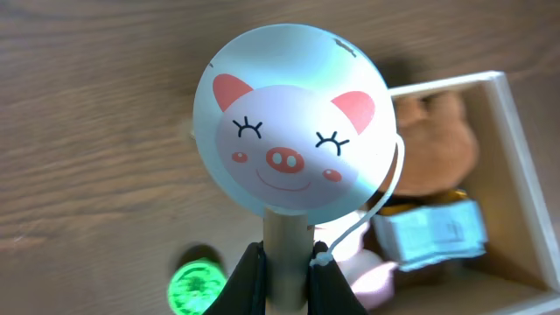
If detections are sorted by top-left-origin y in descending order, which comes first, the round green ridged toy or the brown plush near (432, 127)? The round green ridged toy.
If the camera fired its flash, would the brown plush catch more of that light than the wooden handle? No.
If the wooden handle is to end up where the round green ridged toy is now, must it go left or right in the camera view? Left.
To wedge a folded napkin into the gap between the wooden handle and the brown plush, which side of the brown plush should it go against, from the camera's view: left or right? Left.
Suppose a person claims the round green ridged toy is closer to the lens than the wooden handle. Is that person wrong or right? Wrong.
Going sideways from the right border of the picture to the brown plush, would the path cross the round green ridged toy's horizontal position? No.
